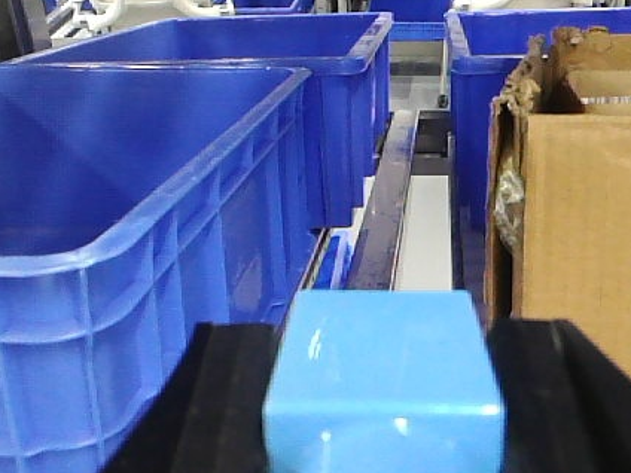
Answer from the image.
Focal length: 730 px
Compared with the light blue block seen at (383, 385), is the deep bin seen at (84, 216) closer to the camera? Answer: No
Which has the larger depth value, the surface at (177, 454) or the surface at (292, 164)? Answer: surface at (292, 164)
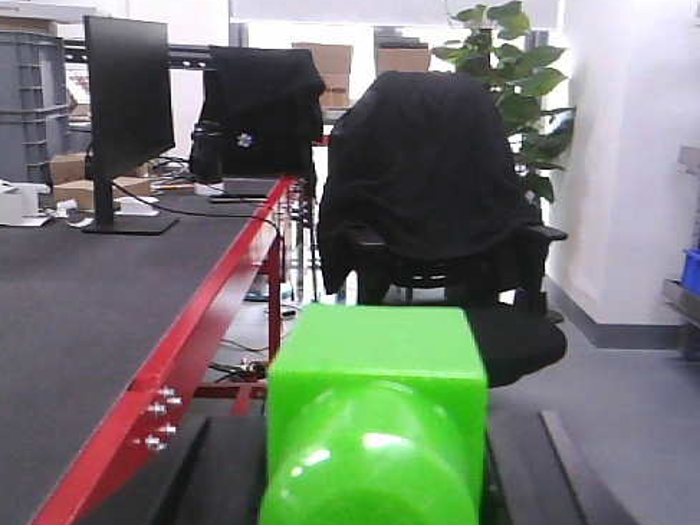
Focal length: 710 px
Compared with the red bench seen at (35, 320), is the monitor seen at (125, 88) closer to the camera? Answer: No
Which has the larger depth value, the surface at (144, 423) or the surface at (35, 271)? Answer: surface at (35, 271)
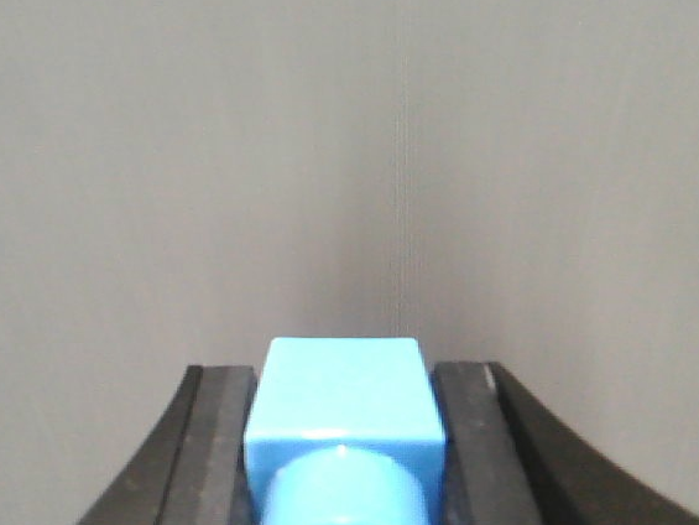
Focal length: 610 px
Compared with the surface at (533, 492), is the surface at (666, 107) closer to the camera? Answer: No
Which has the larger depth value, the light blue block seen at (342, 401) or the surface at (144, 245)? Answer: surface at (144, 245)
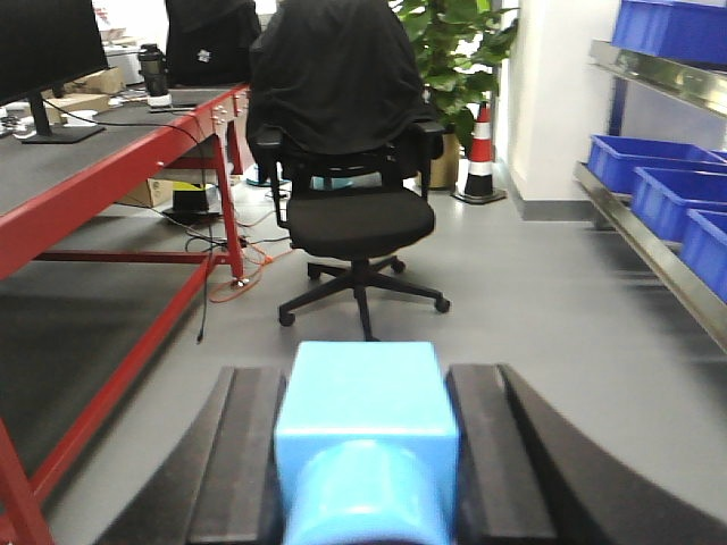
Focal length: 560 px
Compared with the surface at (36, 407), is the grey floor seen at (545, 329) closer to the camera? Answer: No
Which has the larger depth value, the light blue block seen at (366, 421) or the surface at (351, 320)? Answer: surface at (351, 320)
